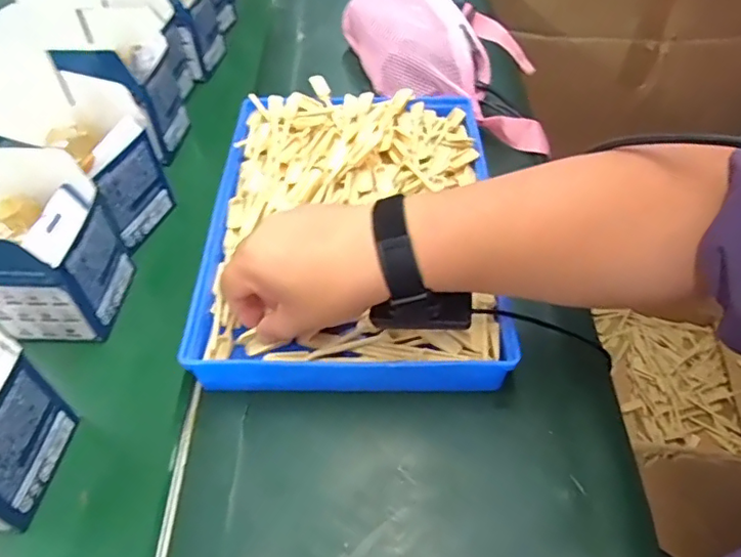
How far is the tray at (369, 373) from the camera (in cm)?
49.0
